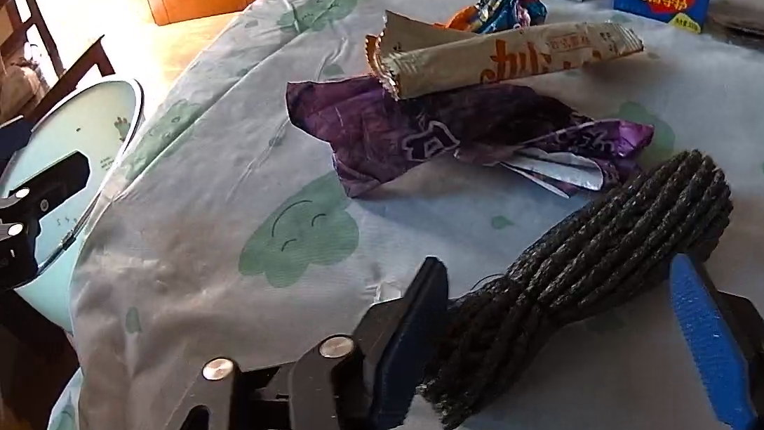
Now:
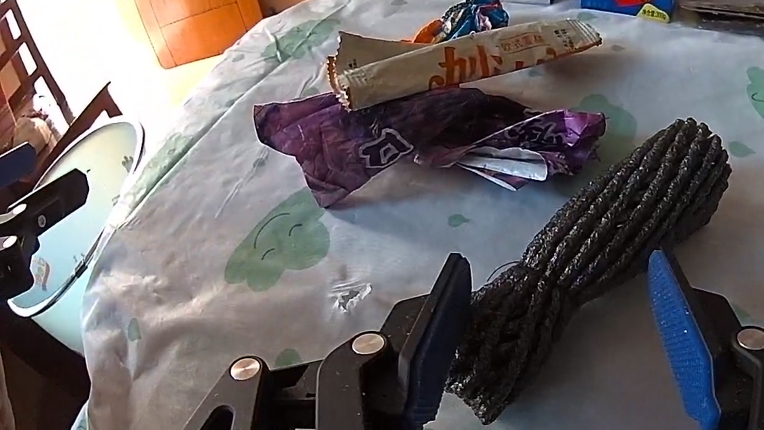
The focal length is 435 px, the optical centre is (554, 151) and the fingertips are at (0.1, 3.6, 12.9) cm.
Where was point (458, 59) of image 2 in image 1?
[509, 54]
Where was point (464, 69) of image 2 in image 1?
[514, 64]
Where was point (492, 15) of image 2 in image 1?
[530, 8]
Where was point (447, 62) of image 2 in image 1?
[498, 56]
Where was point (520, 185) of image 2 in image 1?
[572, 192]
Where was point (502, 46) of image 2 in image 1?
[551, 43]
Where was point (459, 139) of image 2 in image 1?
[504, 137]
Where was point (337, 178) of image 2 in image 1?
[372, 168]
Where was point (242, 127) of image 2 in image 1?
[256, 100]
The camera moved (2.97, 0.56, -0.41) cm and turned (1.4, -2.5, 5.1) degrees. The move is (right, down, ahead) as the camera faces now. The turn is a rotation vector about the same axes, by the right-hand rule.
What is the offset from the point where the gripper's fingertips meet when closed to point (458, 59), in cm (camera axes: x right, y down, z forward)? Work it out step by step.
Match in image 1: (509, 54)
Lens distortion: small
Corrected for the turn = (509, 54) rotated by (-1.4, 2.5, -5.1) degrees = (520, 69)
Shift in x = 520 - 458 = 62 px
Pixels from centre = 520 - 554 = -34 px
Depth = (focal length * move right - pixels from centre * move ahead) / shift = (435 * 2.97 - (-34) * (-0.41)) / 62 = (1291.95 - 13.94) / 62 = 1278.01 / 62 = 20.6 cm
Right of the camera ~ -4.7 cm
Down from the camera ~ -4.5 cm
Offset = (right, down, depth) - fingertips = (-4.7, -4.5, 20.6) - (0.1, 3.6, 12.9) = (-4.8, -8.1, 7.7) cm
Between the fingers? no
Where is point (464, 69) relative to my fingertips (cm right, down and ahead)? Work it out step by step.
Match in image 1: (514, 64)
Lens distortion: small
Corrected for the turn = (514, 64) rotated by (-1.4, 2.5, -5.1) degrees = (526, 78)
Shift in x = 526 - 464 = 62 px
Pixels from centre = 526 - 554 = -28 px
Depth = (focal length * move right - pixels from centre * move ahead) / shift = (435 * 2.97 - (-28) * (-0.41)) / 62 = (1291.95 - 11.48) / 62 = 1280.47 / 62 = 20.7 cm
Right of the camera ~ -4.4 cm
Down from the camera ~ -4.0 cm
Offset = (right, down, depth) - fingertips = (-4.4, -4.0, 20.7) - (0.1, 3.6, 12.9) = (-4.5, -7.6, 7.8) cm
Between the fingers? no
